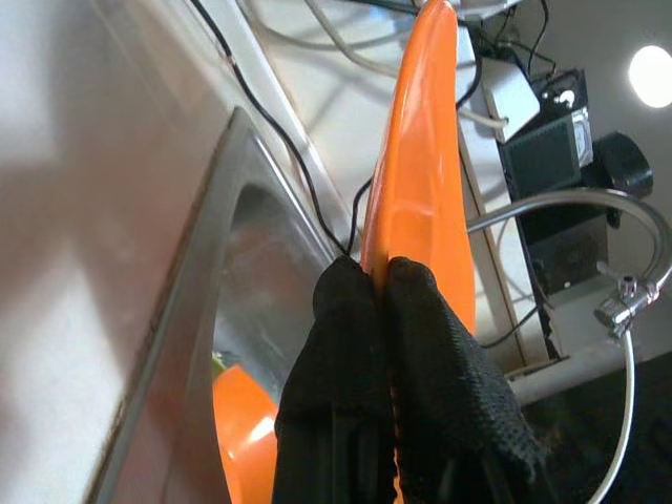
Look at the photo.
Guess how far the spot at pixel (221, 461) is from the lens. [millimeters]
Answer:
The spot at pixel (221, 461) sits about 162 mm away.
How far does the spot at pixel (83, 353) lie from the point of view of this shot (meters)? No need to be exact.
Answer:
Depth: 0.12 m.
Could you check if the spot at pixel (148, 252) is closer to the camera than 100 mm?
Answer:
no
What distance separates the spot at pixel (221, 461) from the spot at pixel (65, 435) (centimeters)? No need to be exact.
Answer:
Straight line: 7 cm.
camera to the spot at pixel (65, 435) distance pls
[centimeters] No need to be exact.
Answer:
11 cm from the camera.
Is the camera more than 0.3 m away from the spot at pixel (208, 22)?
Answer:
yes
